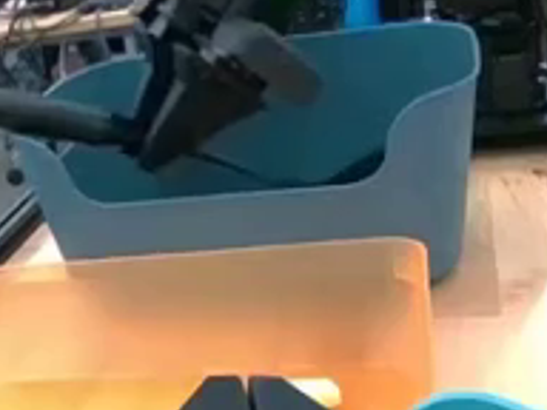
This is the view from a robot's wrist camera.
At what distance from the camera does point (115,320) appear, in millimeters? 484 mm.
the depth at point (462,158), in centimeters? Around 51.7 cm.
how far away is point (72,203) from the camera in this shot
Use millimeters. It's about 531 mm away.
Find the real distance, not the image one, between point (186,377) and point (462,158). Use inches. I'd say 7.5 in.
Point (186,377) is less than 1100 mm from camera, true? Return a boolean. true
